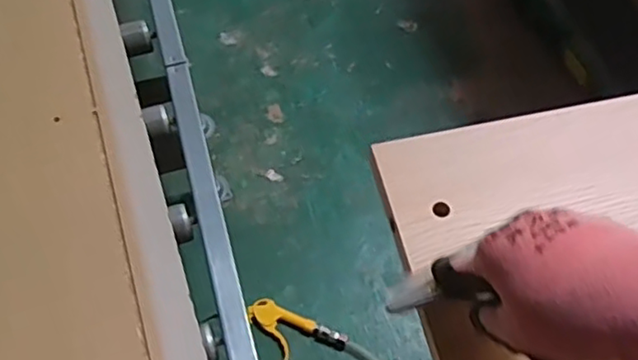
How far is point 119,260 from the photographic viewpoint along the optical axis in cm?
84.2

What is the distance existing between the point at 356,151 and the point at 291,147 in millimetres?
145

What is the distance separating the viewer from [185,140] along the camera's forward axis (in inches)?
39.31

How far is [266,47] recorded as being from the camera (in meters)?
1.53

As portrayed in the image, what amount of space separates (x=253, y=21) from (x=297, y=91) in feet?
0.84

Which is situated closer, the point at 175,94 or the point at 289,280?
the point at 175,94

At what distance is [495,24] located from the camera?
1515 mm

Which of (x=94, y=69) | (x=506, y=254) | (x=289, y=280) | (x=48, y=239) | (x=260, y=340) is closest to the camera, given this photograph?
(x=506, y=254)

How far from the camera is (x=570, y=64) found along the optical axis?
1436mm

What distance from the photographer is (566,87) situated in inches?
55.42

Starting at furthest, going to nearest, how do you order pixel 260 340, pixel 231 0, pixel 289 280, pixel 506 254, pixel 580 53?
pixel 231 0 → pixel 580 53 → pixel 289 280 → pixel 260 340 → pixel 506 254

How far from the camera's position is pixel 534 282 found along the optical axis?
0.898 ft

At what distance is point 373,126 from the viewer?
1.41 metres

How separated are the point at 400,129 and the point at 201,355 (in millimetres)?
763

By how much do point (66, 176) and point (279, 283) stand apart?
49.6 centimetres

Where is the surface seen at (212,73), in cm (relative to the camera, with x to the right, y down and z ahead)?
(-25.9, -25.9, 150.2)

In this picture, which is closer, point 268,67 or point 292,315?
point 292,315

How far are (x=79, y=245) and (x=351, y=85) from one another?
0.81 metres

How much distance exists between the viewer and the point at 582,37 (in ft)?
4.67

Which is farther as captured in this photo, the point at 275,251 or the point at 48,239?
the point at 275,251

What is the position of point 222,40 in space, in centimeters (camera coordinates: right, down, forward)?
(-23.9, -34.8, 154.5)

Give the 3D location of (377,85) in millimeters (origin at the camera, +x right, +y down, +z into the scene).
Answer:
(138, -224, 1487)

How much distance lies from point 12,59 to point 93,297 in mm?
487
